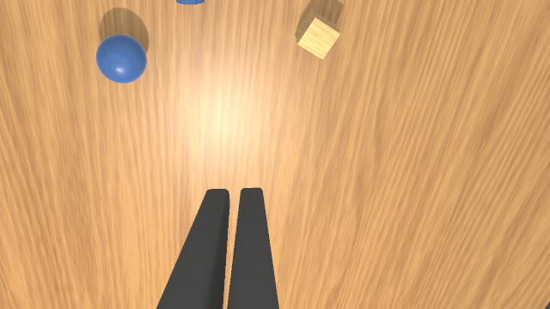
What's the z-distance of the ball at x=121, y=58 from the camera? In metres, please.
about 0.368 m
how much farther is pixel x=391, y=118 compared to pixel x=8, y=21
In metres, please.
about 0.072 m
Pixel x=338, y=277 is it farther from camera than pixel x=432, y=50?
yes
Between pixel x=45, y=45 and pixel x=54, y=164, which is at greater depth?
pixel x=54, y=164
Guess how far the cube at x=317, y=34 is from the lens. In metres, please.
about 0.378 m
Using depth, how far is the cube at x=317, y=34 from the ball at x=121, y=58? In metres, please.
about 0.169 m
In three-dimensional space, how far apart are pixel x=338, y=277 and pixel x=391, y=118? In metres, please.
about 0.245 m
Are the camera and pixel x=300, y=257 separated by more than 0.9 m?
no
